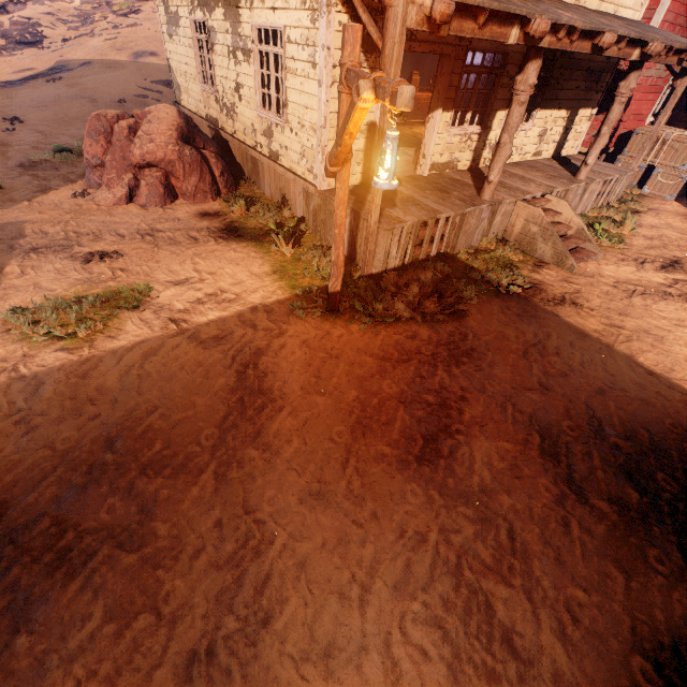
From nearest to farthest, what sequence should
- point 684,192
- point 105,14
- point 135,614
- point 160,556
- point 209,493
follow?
1. point 135,614
2. point 160,556
3. point 209,493
4. point 684,192
5. point 105,14

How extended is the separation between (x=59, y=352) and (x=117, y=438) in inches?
67.7

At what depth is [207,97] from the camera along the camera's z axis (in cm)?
994

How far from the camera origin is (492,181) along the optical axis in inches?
271

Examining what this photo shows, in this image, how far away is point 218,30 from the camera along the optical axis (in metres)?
8.09

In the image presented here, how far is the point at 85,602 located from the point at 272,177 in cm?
855

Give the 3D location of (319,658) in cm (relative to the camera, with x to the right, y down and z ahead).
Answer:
(-17, 223, 244)

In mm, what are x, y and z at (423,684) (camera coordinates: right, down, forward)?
(553, 2356, 2375)

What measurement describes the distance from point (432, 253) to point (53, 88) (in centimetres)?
1905

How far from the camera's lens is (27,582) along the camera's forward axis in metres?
2.62

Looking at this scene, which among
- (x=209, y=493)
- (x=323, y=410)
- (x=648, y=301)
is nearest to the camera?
(x=209, y=493)

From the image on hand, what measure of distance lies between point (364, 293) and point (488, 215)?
11.8 feet

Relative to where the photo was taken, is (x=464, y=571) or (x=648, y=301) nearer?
(x=464, y=571)

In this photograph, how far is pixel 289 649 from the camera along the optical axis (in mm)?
2445

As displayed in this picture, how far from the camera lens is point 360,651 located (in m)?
2.48

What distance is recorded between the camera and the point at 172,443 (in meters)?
3.57

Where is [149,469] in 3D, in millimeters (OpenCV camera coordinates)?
(-1889, 1230, 3350)

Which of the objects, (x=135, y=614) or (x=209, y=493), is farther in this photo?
(x=209, y=493)

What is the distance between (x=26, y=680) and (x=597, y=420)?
5.75 metres

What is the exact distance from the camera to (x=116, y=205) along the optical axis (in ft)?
25.9

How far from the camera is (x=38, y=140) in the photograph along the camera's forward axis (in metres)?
11.1

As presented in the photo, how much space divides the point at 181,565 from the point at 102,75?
2212cm

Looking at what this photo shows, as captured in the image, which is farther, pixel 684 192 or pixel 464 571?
pixel 684 192
